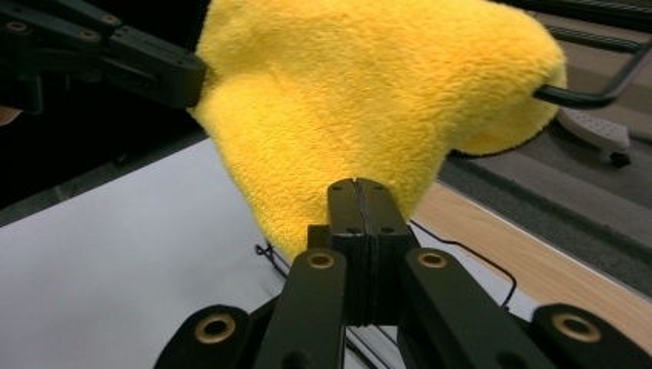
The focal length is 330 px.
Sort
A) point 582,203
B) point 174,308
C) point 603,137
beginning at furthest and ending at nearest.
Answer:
1. point 603,137
2. point 582,203
3. point 174,308

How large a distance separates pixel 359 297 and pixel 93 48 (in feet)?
0.496

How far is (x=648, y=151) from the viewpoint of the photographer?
4.716 ft

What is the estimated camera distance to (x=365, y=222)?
0.279ft

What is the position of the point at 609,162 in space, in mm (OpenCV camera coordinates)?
(1202, -98, 1395)

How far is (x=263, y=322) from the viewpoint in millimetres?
61

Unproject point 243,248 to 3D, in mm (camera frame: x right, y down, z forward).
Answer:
(-92, 72, 381)

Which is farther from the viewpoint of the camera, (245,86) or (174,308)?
(174,308)

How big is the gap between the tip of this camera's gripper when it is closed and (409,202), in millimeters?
21

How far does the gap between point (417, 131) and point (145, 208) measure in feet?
1.367

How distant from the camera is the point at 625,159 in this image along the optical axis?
1.330m

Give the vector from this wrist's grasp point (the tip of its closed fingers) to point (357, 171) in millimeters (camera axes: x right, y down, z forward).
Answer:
(3, -13, 8)

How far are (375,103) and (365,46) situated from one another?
2.5 centimetres

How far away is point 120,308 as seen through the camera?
1.078 feet

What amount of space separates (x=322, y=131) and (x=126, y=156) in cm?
159.8

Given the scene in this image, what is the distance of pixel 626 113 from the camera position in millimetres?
1025

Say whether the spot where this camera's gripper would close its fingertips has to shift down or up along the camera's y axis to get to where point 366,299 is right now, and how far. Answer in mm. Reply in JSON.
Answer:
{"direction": "down", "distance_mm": 19}

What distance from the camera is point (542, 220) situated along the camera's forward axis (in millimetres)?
1178

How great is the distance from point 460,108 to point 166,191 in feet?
1.395

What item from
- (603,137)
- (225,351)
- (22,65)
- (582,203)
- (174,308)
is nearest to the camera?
(225,351)

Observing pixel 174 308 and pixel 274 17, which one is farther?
pixel 174 308

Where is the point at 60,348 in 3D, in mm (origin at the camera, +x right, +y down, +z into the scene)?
(-240, 148, 301)

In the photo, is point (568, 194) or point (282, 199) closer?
point (282, 199)

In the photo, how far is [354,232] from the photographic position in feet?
0.256

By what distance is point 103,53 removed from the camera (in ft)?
0.484

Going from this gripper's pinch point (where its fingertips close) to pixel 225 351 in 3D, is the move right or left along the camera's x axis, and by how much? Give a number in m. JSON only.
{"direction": "left", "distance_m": 0.024}

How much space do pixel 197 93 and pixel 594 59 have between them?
4.223 feet
